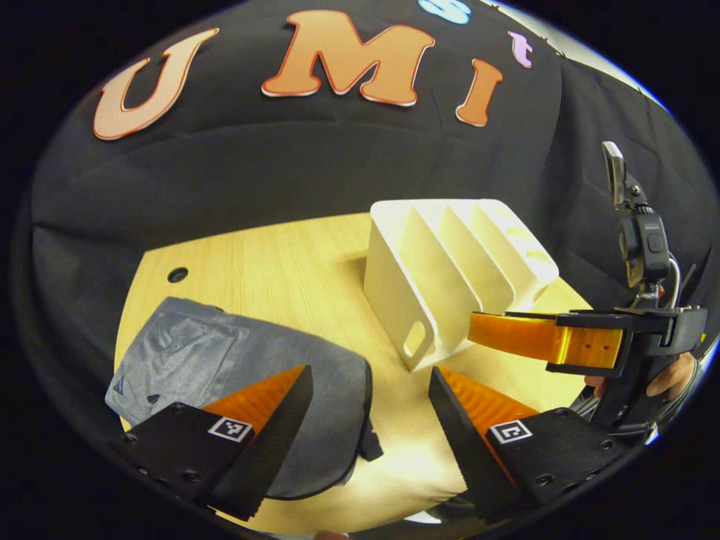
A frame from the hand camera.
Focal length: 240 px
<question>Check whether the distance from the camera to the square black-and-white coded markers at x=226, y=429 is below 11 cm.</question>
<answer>Yes.</answer>
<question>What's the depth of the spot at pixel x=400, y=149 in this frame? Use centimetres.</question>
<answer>57.2</answer>
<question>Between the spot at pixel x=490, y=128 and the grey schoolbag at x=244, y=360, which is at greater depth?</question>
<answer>spot at pixel x=490, y=128</answer>
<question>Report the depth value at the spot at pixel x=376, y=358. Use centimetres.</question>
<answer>35.6</answer>
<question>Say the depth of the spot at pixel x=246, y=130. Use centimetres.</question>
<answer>39.1</answer>
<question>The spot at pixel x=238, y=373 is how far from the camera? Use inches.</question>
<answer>10.5</answer>
